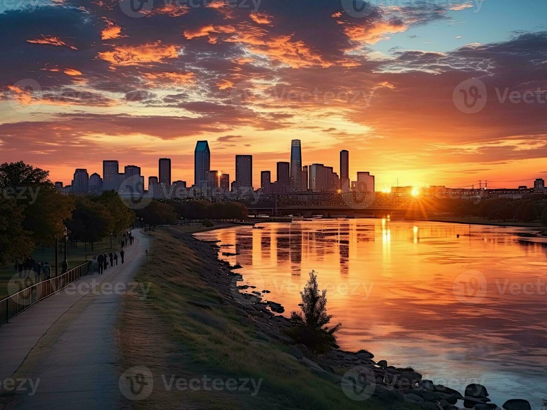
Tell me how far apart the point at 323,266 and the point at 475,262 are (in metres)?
21.9

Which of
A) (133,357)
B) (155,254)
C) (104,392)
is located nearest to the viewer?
(104,392)

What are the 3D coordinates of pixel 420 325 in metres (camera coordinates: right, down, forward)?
(10.64, 8.75, 37.19)

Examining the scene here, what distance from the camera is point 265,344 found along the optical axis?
2566 centimetres

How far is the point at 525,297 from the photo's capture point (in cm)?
4713

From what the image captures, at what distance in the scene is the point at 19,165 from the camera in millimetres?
51323

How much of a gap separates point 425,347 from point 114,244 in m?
56.5

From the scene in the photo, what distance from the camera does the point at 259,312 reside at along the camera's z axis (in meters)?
39.1

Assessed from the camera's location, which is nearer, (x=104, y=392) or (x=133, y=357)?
(x=104, y=392)

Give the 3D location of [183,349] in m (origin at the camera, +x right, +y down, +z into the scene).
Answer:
(-3.49, 5.66, 20.08)

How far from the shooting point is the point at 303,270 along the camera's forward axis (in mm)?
68041

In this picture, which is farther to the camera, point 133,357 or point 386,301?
point 386,301

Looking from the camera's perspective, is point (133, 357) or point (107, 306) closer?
point (133, 357)

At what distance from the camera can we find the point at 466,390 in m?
24.0

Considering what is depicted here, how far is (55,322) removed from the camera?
73.4ft

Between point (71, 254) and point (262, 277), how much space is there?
22.5 metres

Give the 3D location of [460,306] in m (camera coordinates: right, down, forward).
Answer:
(15.96, 8.70, 43.79)

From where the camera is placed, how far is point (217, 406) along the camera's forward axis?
568 inches

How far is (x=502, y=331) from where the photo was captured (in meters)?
35.2

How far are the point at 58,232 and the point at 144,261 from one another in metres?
9.39

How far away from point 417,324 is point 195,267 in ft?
99.1

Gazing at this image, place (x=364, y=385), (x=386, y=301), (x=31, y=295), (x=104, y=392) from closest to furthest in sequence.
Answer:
1. (x=104, y=392)
2. (x=364, y=385)
3. (x=31, y=295)
4. (x=386, y=301)

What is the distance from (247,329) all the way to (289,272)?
36314 mm
